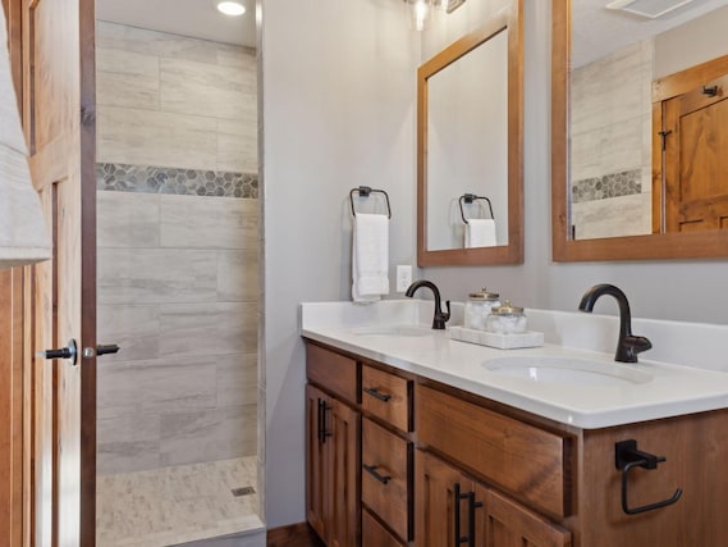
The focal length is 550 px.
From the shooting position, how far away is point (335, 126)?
7.55 ft

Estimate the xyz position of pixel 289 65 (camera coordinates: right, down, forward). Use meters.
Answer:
(-0.30, -0.84, 2.22)

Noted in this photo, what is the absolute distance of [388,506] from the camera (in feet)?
5.11

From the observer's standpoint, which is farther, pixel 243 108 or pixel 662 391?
pixel 243 108

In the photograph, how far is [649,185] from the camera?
1.40 meters

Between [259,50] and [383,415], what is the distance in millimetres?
1548

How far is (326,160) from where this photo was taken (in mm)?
2283

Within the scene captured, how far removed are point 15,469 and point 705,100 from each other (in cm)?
217

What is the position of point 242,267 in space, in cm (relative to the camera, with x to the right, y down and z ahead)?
(-68, -4, 310)

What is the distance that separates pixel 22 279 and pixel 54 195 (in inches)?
15.4

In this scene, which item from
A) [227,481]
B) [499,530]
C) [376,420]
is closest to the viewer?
[499,530]

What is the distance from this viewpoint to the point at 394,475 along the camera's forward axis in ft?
4.98

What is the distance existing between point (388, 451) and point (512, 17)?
1.50 m

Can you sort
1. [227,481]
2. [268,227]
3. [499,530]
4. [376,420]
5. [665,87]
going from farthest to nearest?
[227,481] > [268,227] > [376,420] > [665,87] > [499,530]

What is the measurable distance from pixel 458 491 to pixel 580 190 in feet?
3.09

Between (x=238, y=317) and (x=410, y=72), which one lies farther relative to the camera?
(x=238, y=317)

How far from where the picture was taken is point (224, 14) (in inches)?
108

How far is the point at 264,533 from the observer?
2135 millimetres

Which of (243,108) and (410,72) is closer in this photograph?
(410,72)

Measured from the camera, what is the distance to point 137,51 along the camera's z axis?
2.90m

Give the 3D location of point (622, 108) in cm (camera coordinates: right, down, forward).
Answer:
(71, -45, 148)

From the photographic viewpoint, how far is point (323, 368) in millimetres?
2048

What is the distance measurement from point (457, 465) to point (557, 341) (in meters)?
0.62
